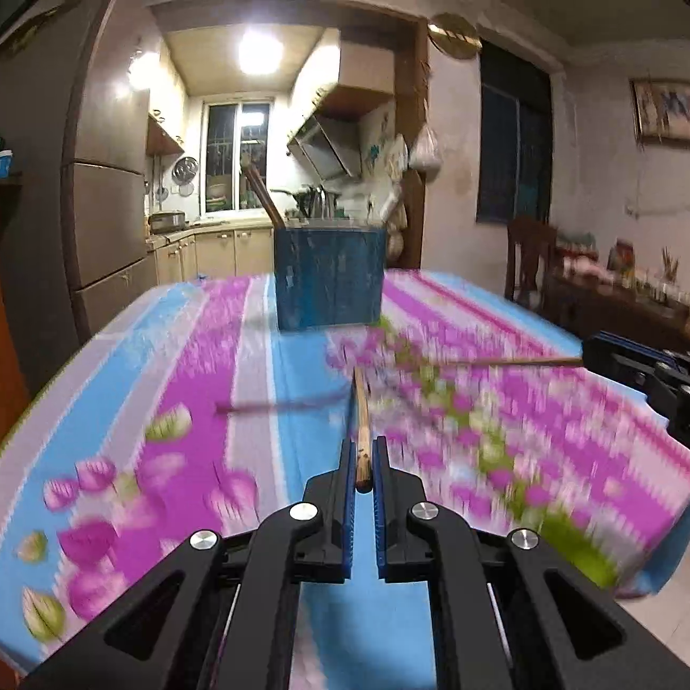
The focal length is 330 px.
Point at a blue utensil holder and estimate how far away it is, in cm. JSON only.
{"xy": [328, 269], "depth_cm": 40.2}
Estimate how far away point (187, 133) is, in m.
2.456
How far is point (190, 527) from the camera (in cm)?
16.0
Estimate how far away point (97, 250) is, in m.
0.673
